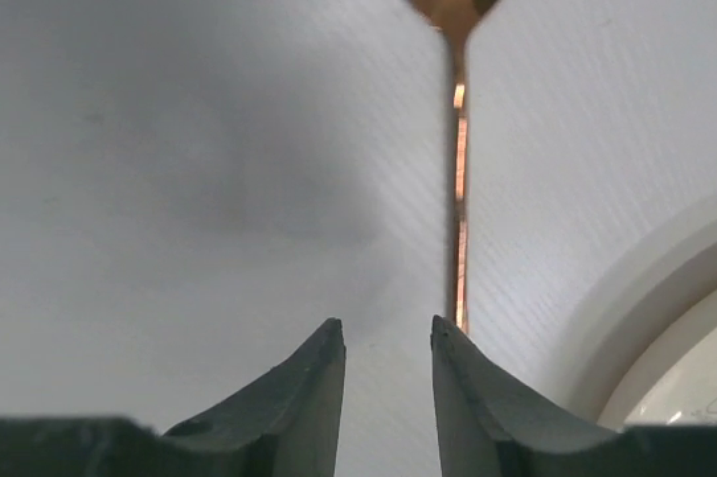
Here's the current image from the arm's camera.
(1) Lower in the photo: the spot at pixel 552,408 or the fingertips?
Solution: the spot at pixel 552,408
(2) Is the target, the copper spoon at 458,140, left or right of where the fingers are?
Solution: right
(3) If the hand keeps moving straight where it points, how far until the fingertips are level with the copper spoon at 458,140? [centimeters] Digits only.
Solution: 5.5
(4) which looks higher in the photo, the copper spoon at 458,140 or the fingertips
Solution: the copper spoon at 458,140
